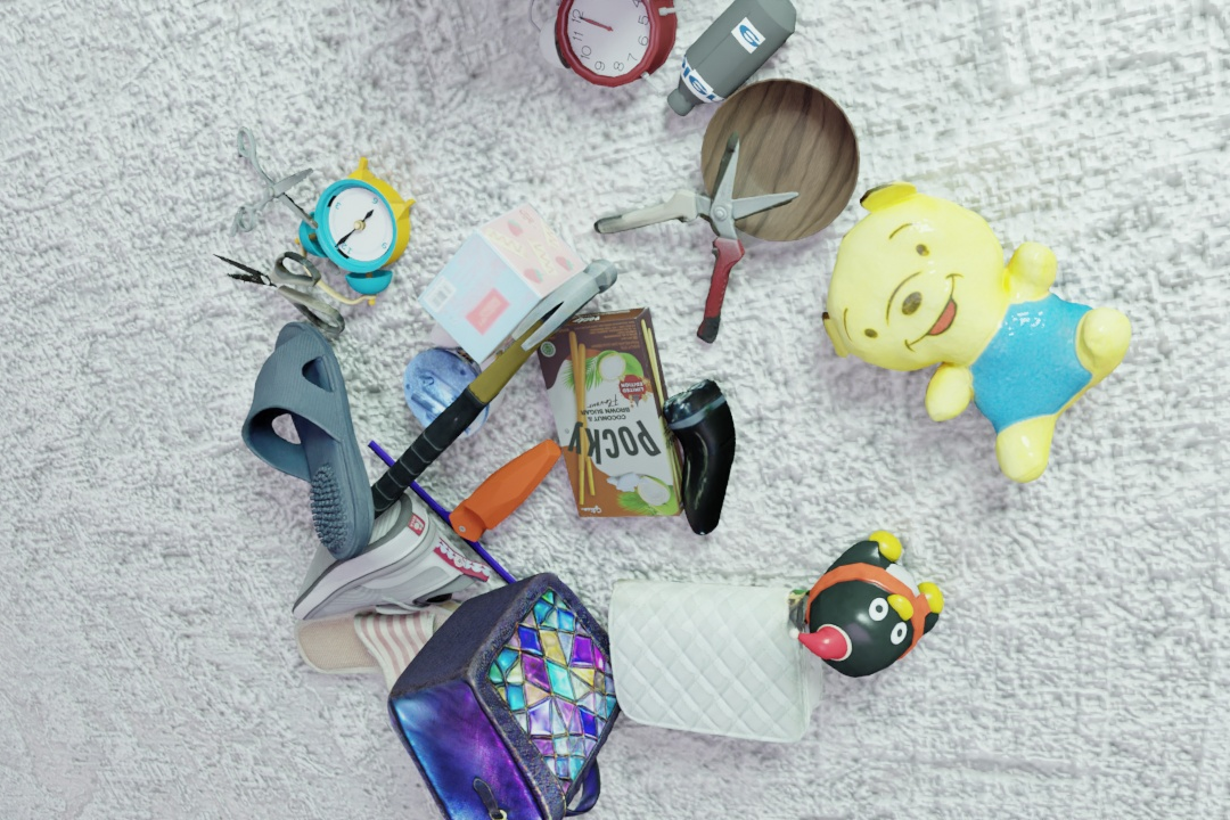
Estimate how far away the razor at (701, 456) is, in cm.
90.6
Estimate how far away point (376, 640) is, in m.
1.130
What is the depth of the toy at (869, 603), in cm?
86.9
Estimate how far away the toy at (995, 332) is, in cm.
75.7
